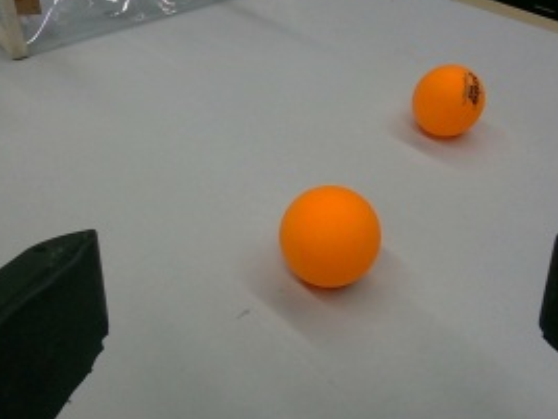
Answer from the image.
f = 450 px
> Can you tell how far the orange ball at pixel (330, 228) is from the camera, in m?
Approximately 0.16 m
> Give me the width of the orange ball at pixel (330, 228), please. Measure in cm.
Approximately 4 cm
